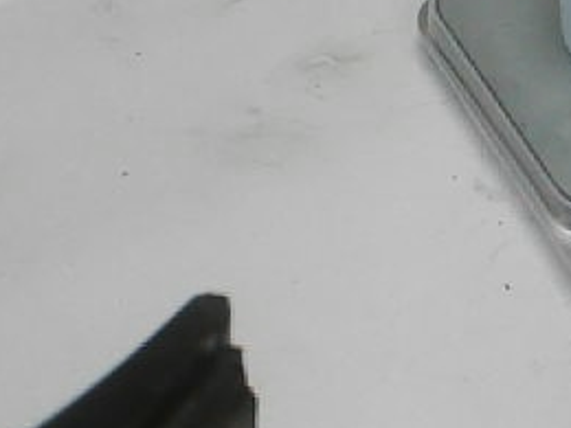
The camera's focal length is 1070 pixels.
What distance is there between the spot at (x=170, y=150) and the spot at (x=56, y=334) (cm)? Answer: approximately 9.6 cm
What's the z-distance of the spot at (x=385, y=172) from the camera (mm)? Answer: approximately 478 mm
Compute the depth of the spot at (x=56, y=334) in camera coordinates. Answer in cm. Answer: approximately 45.4 cm
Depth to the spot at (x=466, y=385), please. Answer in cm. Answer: approximately 42.0 cm
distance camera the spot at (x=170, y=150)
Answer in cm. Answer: approximately 49.7 cm
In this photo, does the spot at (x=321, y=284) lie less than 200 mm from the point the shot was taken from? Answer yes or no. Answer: no
